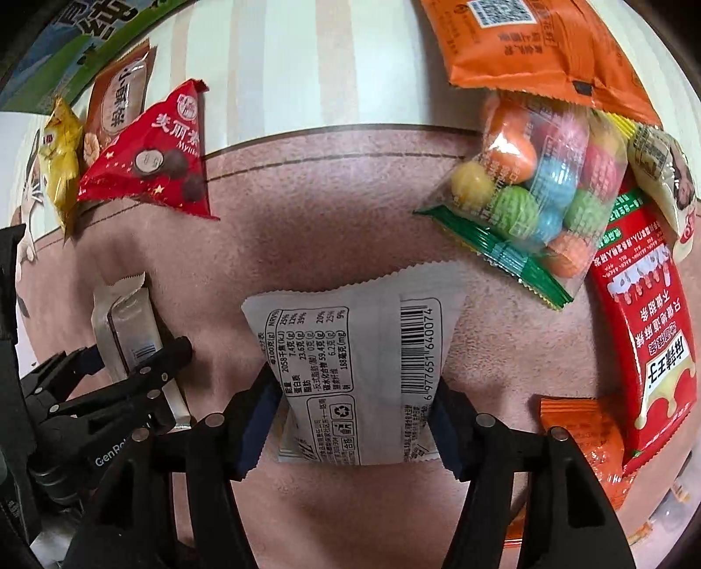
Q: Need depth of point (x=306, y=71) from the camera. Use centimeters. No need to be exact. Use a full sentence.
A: Point (x=306, y=71) is at a depth of 9 centimeters.
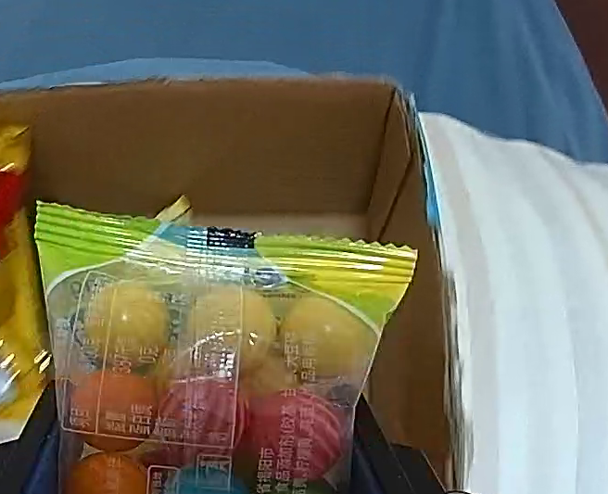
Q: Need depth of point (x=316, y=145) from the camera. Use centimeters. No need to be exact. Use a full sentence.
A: Point (x=316, y=145) is at a depth of 25 centimeters.
